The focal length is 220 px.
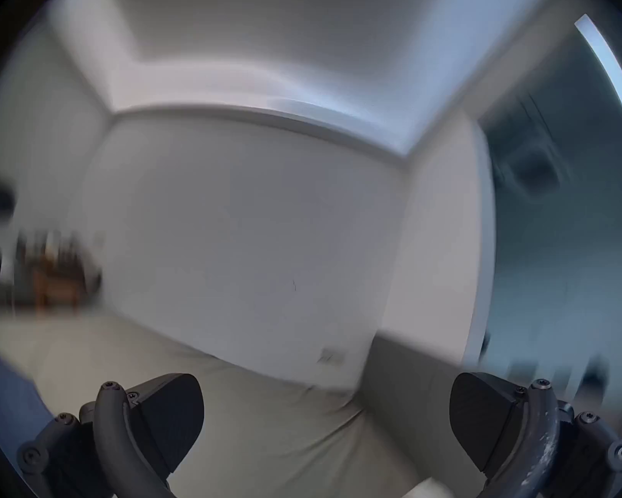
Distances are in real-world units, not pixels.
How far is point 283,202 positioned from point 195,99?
56.27 inches

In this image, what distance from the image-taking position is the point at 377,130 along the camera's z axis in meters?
1.65

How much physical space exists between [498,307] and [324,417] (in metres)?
4.78

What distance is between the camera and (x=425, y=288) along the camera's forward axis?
3.660ft

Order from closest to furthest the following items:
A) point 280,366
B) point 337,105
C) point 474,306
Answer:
point 474,306 < point 280,366 < point 337,105

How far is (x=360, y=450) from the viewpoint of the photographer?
0.67 m

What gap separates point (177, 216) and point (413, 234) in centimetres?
177.9

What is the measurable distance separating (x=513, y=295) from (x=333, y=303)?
474.2 cm

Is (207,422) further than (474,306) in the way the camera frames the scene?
No

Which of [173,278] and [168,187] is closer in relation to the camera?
[173,278]

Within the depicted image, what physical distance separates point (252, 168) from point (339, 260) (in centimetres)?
98.1

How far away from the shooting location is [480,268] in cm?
73.7

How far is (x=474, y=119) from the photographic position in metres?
1.00

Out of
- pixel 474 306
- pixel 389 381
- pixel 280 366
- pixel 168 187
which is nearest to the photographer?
pixel 474 306

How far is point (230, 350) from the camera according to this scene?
132.2 cm

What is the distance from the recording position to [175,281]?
4.535ft

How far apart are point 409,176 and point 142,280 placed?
2.37 meters

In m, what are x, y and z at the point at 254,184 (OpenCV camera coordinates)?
(-0.432, -0.497, 1.594)

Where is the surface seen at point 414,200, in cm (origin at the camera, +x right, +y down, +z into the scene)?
(83.8, -40.9, 163.5)

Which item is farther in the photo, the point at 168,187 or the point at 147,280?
the point at 168,187

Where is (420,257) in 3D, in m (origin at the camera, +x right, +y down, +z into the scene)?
(0.704, 0.046, 1.289)

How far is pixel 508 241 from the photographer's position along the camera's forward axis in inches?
138.87

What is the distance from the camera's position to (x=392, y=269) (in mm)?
1553
